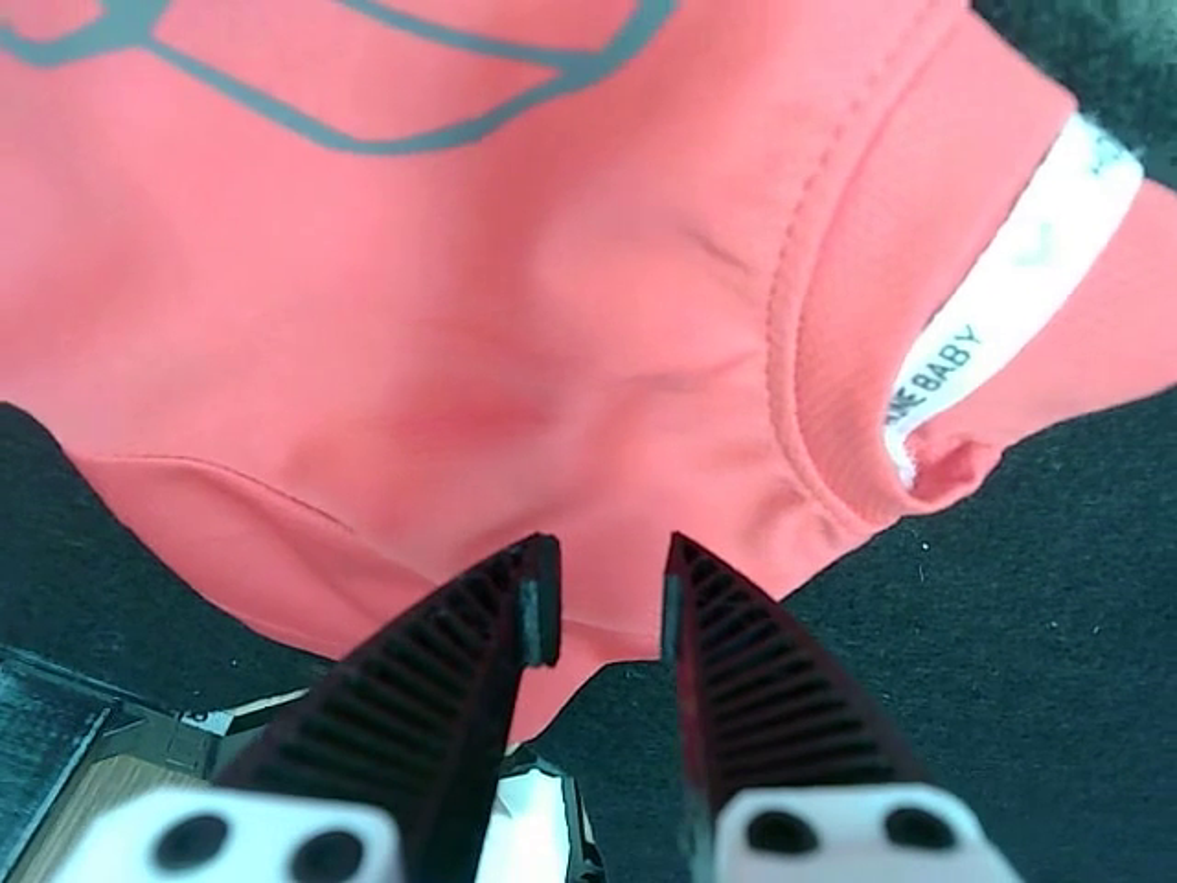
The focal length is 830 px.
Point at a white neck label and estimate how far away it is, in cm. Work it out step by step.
Pixel: (1001, 311)
Edges: (893, 463), (1115, 140)
Apparent size = √((1115 - 893)² + (463 - 140)²) = 392 px
Real size ≈ 5.2 cm
Depth = focal length · real size / apparent size = 830 · 5.2 / 392 = 11.0 cm
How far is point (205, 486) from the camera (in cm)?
17.1
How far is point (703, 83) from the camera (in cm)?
10.5
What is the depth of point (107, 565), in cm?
22.7
